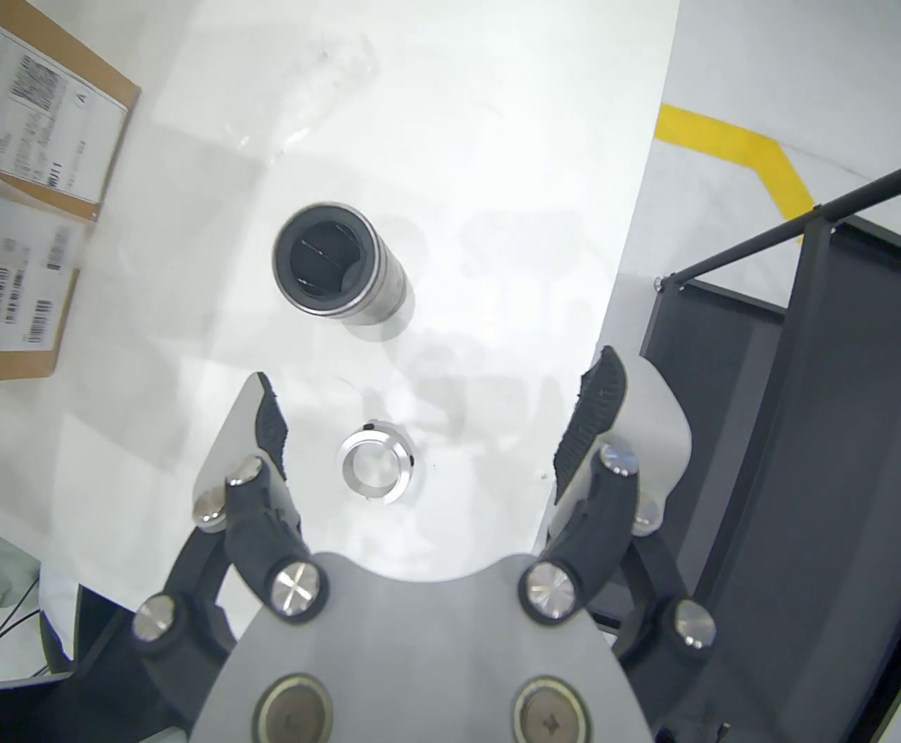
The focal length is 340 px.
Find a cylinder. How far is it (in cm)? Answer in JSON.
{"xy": [333, 267], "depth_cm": 17.9}
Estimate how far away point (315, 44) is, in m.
0.210
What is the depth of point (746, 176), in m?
0.709
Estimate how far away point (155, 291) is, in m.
0.233
